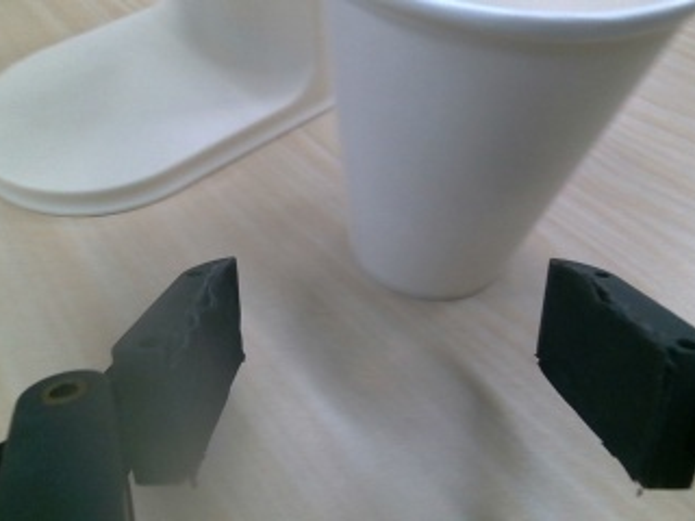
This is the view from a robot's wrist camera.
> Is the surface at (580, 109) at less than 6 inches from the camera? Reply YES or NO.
YES.
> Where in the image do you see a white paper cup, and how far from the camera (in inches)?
(476, 140), 3.6 inches
